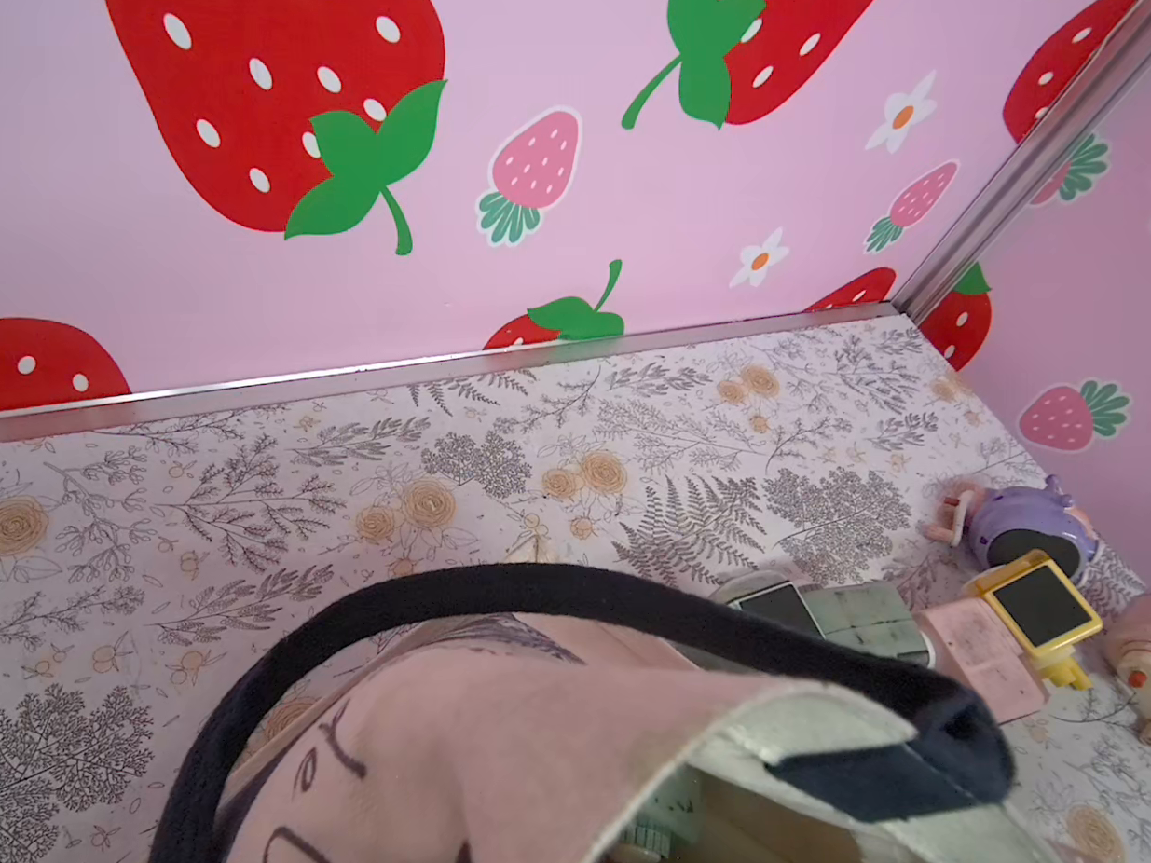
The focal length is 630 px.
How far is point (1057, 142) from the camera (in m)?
0.598
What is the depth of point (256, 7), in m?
0.303
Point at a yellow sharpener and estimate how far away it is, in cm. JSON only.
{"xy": [1039, 604], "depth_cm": 42.6}
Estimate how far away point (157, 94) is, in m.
0.315
